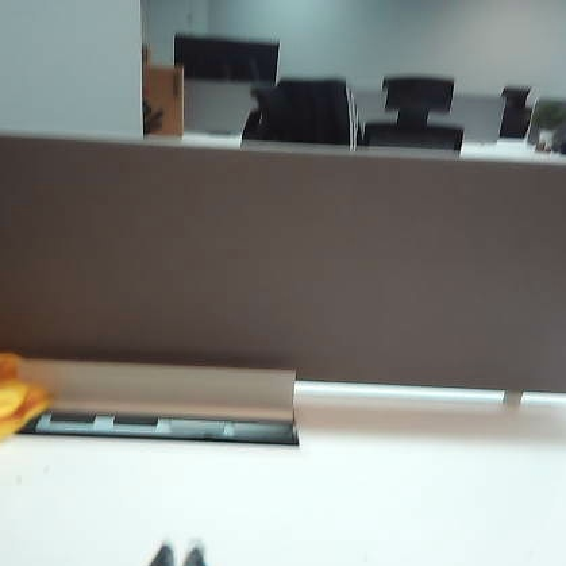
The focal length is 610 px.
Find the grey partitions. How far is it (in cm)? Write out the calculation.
Position in the image: (227, 257)
Endpoints: (213, 364), (223, 150)
Apparent span = √((223 - 213)² + (364 - 150)²) = 214 px
Physical span ≈ 28.8 cm
Depth = focal length · physical span / apparent span = 610 · 28.8 / 214 = 82.1 cm
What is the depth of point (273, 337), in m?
0.84
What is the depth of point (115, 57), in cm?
237.1
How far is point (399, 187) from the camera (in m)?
0.75
